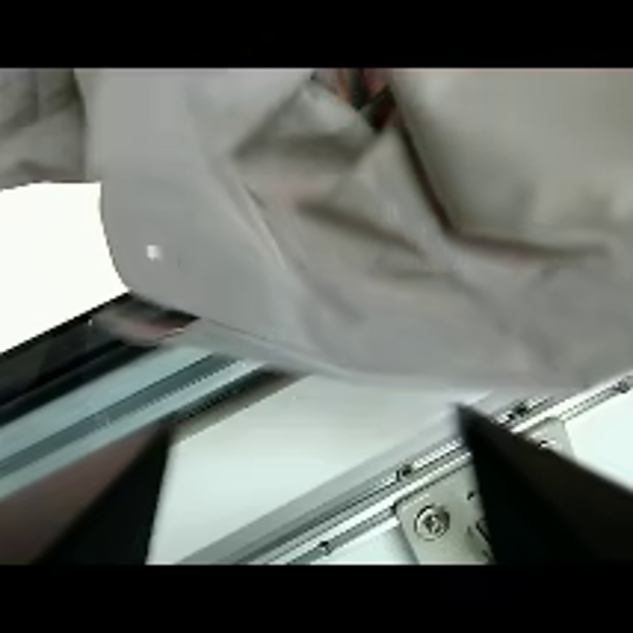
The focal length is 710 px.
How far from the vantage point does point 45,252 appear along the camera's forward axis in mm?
292

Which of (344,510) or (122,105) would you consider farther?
(344,510)

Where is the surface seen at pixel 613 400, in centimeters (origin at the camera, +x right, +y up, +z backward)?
(16.4, -4.6, -39.4)

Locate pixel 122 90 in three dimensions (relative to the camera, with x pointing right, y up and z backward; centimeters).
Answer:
(-7.0, 8.2, -25.7)

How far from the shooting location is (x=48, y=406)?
1.040ft

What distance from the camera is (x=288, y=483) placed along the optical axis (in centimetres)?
36.0

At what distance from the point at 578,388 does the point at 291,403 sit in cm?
15.5

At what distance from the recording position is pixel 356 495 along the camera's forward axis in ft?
1.223

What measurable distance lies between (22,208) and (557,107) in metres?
0.233

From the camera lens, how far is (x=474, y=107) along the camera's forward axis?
30.6 cm

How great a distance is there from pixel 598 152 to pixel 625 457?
0.599ft

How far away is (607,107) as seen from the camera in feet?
1.072

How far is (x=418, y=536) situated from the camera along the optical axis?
1.244 feet

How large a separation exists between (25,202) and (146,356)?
84mm

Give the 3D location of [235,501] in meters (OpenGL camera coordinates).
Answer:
(-0.041, -0.093, -0.356)

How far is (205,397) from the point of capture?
0.335 meters

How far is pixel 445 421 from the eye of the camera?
14.66 inches

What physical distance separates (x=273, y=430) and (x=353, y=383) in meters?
0.046

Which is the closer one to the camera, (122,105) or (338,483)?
(122,105)

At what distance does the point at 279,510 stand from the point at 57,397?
126mm

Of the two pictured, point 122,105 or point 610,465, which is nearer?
point 122,105
